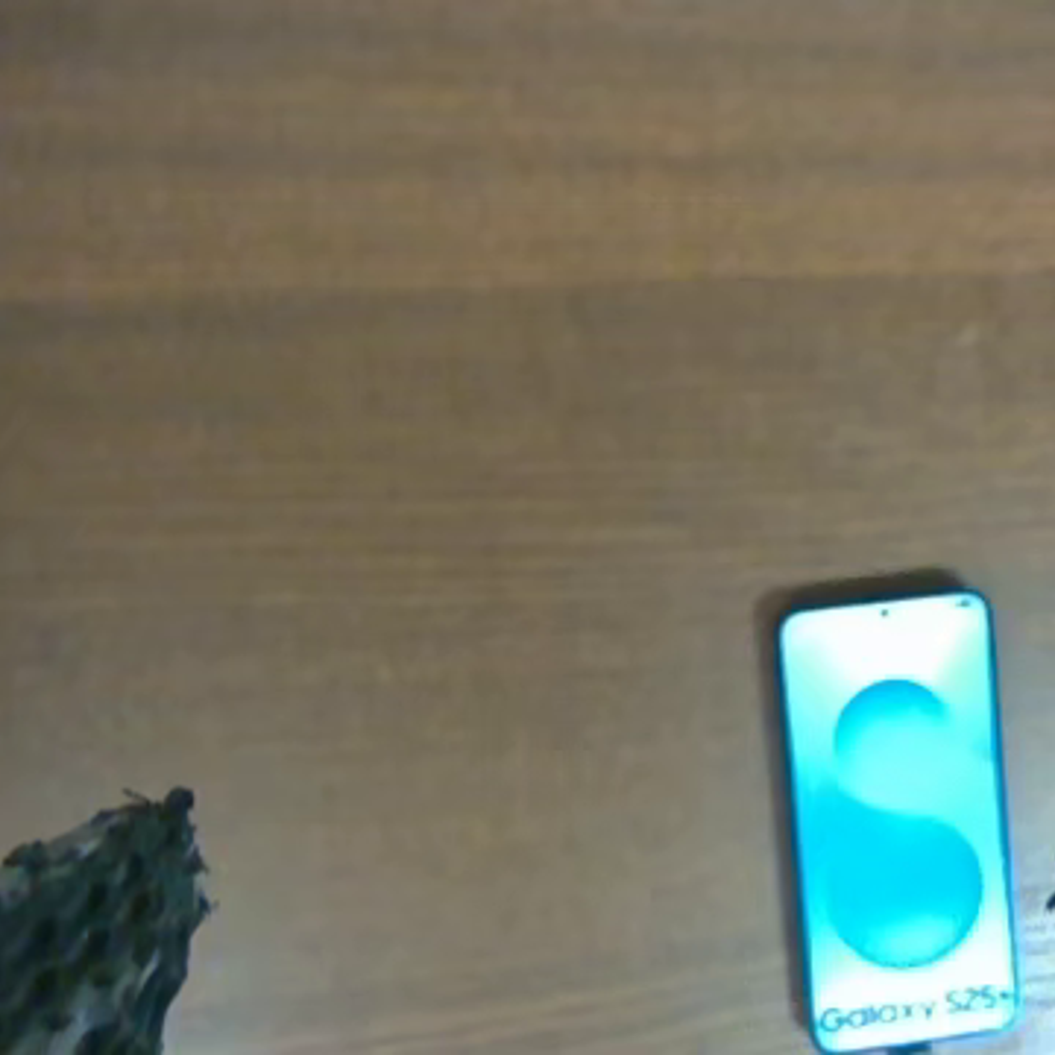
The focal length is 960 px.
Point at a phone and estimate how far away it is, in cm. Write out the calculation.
Position in the image: (889, 657)
Opposite edges: (796, 826), (1003, 810)
Apparent size = sqrt((1003 - 796)^2 + (826 - 810)^2) = 208 px
Actual size ≈ 7.3 cm
Depth = focal length * actual size / apparent size = 960 * 7.3 / 208 = 33.7 cm
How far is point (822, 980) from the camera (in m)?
0.325
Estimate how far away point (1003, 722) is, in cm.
33.7
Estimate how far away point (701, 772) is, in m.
0.326
